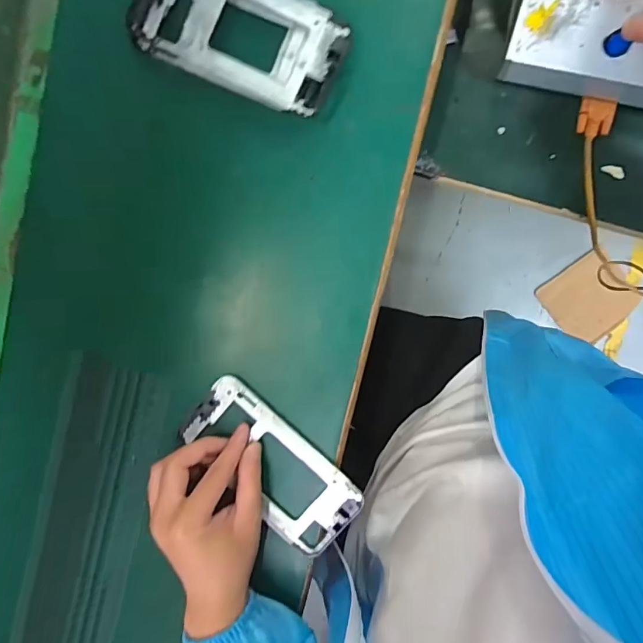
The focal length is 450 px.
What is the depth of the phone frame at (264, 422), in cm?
38.1
